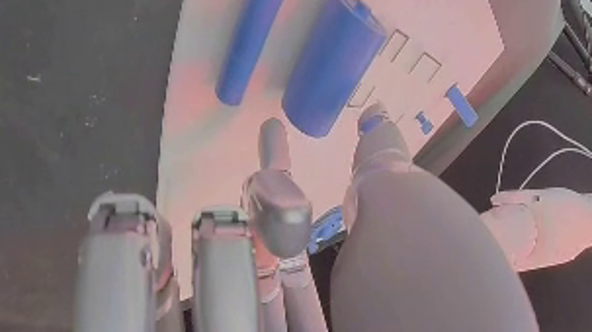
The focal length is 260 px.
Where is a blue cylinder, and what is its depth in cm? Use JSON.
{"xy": [342, 41], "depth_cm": 10.9}
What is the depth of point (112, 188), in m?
0.119
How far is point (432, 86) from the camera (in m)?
0.257
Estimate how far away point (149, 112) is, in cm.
10.8
